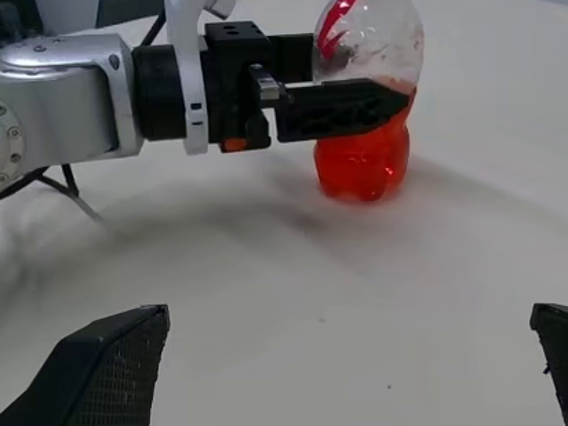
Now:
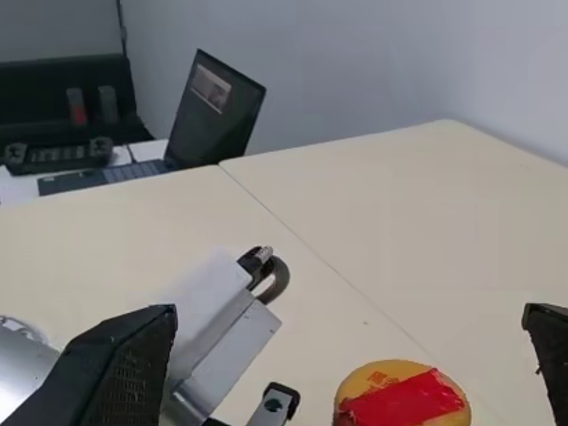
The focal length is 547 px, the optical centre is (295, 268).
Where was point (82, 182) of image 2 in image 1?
hidden
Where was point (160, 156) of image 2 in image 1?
hidden
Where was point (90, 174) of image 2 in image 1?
hidden
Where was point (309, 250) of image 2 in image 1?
hidden
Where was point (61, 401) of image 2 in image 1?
on the gripper
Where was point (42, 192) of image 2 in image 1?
out of view
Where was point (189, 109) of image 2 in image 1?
out of view
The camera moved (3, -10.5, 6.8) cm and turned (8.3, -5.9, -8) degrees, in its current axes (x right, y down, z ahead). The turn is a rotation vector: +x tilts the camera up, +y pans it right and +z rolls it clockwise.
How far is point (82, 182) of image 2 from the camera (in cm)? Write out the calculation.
Same point in image 1: hidden, so can't triangulate
Depth: about 96.4 cm
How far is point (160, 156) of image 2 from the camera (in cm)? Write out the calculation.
Same point in image 1: hidden, so can't triangulate
Depth: about 108.2 cm
